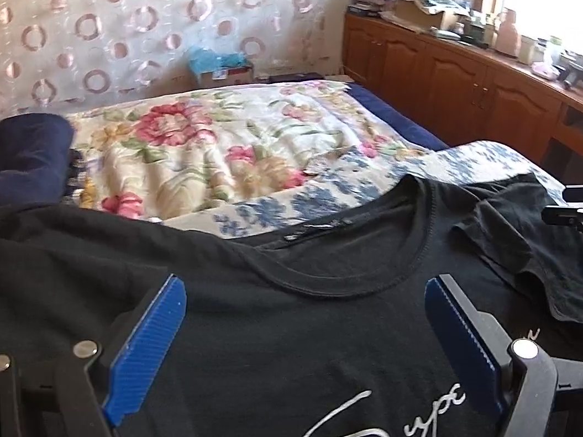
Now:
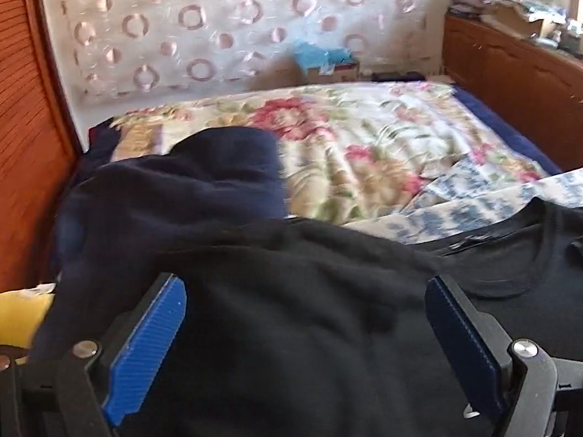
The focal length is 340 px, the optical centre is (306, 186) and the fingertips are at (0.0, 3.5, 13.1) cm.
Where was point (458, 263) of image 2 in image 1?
[294, 257]
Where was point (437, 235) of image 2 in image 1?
[274, 225]
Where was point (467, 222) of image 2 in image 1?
[316, 208]
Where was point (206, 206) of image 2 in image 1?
out of view
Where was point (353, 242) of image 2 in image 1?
[130, 233]
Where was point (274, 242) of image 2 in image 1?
[5, 230]
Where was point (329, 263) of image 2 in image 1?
[74, 254]
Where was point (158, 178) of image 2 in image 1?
out of view
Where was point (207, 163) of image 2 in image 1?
out of view
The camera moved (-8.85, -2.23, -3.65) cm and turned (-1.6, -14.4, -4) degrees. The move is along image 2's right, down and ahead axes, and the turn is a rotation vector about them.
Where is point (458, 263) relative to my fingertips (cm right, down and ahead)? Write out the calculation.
Match in image 1: (294, 257)
Lens distortion: too large to triangulate
Depth by eye: about 28.1 cm
Right of the camera: about 13.7 cm
Down from the camera: about 7.0 cm
Offset = (right, down, depth) - fingertips = (13.7, 7.0, 28.1) - (0.0, 3.5, 13.1) = (13.7, 3.5, 15.0) cm
If I closed now, would that point be between the fingertips? no
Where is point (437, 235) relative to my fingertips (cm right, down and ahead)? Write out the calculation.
Match in image 1: (274, 225)
Lens distortion: too large to triangulate
Depth by eye: about 32.4 cm
Right of the camera: about 13.2 cm
Down from the camera: about 5.0 cm
Offset = (right, down, depth) - fingertips = (13.2, 5.0, 32.4) - (0.0, 3.5, 13.1) = (13.2, 1.5, 19.3) cm
If I closed now, would that point be between the fingertips? no
